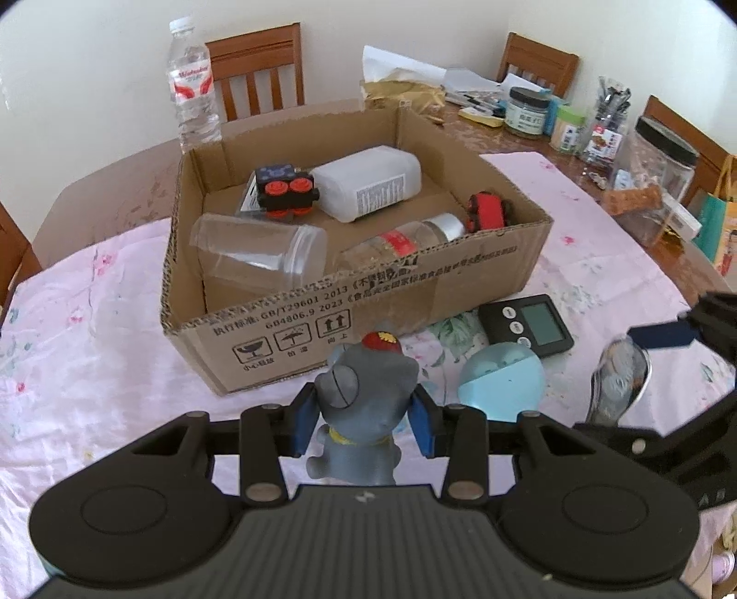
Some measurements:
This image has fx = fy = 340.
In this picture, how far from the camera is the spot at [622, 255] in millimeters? 301 millimetres
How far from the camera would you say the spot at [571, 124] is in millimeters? 415 millimetres
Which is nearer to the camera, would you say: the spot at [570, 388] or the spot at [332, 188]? The spot at [570, 388]
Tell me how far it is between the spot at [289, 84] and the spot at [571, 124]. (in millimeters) 958 millimetres
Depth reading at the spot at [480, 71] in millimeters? 1221 millimetres
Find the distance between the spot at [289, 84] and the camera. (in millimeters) 990 millimetres
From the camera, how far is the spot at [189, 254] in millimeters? 226 millimetres
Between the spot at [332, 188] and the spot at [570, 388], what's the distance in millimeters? 243 millimetres
